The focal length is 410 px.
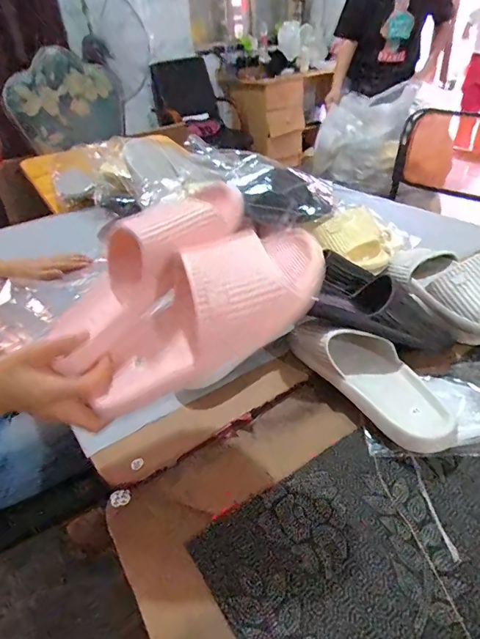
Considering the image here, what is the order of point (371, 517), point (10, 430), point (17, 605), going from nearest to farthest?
1. point (371, 517)
2. point (10, 430)
3. point (17, 605)

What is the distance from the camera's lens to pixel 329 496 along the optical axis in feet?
1.461

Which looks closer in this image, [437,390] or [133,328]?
[133,328]

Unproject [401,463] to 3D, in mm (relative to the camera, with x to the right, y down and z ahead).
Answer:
(185, 166, 473)

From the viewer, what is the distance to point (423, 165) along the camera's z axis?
1739mm

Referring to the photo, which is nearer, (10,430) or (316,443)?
(316,443)

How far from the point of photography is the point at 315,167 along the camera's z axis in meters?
1.979

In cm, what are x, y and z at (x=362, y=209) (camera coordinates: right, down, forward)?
(24.1, -21.5, 80.5)

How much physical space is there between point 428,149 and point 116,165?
4.328 feet

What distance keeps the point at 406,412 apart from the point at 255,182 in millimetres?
530

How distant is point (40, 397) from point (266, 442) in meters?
0.272

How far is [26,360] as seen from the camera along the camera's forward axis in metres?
0.389

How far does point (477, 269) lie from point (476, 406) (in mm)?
227

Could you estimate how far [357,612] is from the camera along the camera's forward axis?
360 mm

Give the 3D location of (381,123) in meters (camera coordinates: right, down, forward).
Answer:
(0.651, -0.904, 1.891)

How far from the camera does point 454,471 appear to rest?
18.11 inches

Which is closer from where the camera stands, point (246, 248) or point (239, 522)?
point (246, 248)

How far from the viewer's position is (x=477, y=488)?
44.2 centimetres

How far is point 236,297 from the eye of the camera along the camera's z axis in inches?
13.35

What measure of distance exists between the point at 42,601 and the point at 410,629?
78.8 centimetres

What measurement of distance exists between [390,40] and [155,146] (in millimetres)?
1376

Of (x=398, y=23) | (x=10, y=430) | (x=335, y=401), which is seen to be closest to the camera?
(x=335, y=401)

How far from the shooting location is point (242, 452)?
0.508 meters
